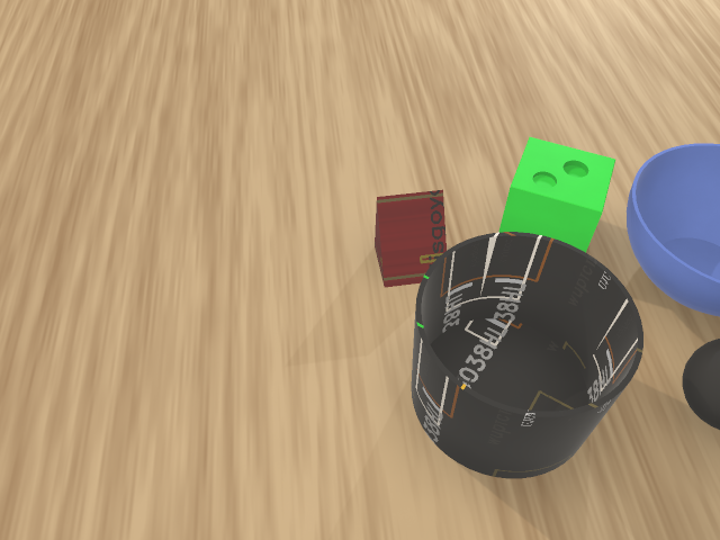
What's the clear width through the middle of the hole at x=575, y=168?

1.8 cm

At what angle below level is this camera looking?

51°

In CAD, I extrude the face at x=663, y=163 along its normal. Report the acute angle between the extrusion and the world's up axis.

83°

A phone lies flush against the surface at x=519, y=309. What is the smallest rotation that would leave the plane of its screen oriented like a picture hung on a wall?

3°

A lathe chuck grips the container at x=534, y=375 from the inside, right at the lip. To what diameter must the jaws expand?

11.5 cm

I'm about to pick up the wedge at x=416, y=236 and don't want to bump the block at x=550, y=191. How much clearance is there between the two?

4.4 cm

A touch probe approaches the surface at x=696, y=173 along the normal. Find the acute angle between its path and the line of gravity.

72°

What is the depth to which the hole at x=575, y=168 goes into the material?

0.5 cm

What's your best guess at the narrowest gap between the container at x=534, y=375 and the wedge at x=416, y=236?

3.8 cm

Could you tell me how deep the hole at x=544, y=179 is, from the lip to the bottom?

0.3 cm

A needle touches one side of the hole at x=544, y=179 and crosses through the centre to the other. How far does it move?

1.7 cm

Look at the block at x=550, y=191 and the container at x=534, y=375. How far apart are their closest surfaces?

6.2 cm

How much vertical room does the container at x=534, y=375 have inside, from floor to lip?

8.0 cm

